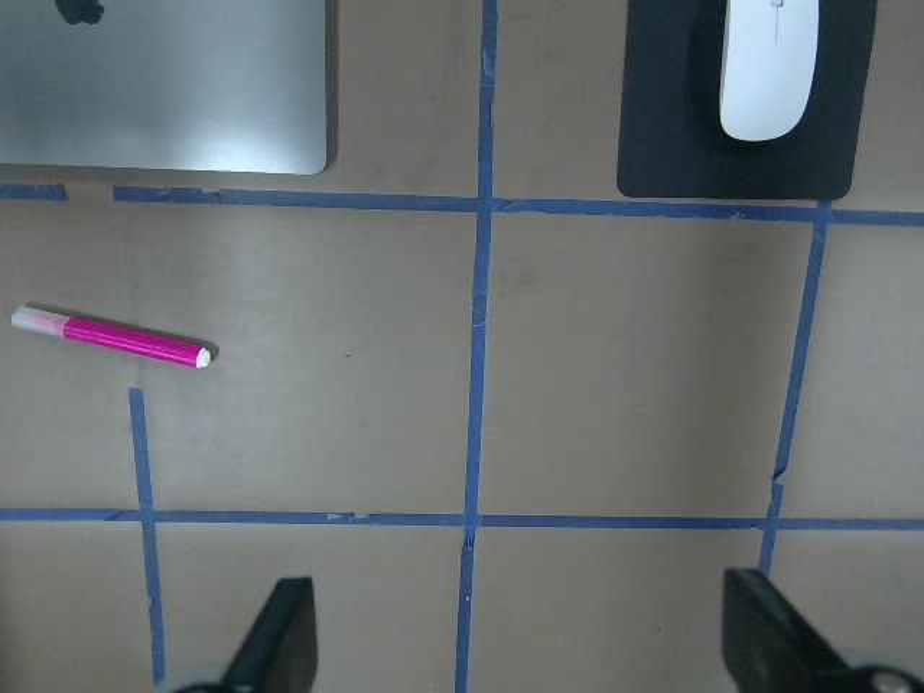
Q: Is the separation between the mouse located at (x=771, y=35) and the tool tip below 58 centimetres?
A: Yep
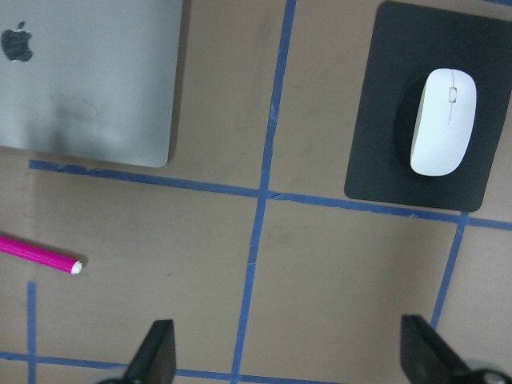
Q: Is the separation between the mouse and the tool tip below 73 centimetres?
A: Yep
